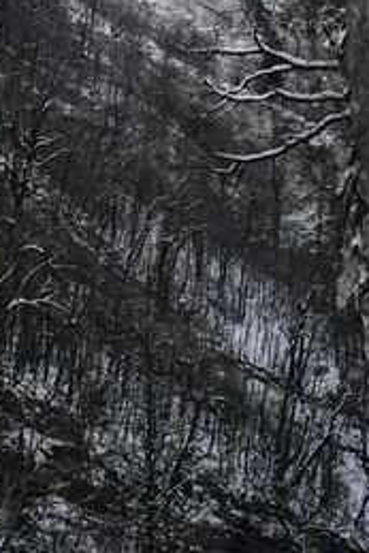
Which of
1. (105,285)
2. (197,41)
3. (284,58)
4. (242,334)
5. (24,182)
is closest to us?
(284,58)

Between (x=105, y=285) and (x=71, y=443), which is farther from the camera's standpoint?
(x=105, y=285)

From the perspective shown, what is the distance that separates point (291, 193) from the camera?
203 ft

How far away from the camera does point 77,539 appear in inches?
1107

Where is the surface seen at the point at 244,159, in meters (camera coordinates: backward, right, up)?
(-19.84, 1.24, 2.45)

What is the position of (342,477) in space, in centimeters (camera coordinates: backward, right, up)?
(-4849, 800, -1019)

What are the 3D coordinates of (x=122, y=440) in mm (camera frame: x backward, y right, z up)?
(-35373, -2315, -6131)

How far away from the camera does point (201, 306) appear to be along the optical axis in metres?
49.6

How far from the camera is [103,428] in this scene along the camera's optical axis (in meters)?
35.2

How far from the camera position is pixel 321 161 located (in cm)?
2743

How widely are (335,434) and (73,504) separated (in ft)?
69.6

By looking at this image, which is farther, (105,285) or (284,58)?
(105,285)

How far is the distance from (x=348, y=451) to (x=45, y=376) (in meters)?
22.0

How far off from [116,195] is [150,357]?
18.7 meters

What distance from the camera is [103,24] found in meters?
69.8

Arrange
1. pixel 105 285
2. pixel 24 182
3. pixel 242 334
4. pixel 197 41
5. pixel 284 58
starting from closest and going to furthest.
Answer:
1. pixel 284 58
2. pixel 24 182
3. pixel 105 285
4. pixel 242 334
5. pixel 197 41

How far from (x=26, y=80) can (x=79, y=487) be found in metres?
25.5

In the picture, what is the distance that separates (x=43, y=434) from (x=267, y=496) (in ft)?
42.9

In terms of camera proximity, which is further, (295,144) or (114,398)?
(114,398)

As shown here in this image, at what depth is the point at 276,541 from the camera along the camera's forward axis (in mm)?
37946

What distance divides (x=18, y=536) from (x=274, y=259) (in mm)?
32933

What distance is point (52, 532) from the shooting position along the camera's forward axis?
2689 cm

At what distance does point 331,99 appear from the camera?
72.1 feet
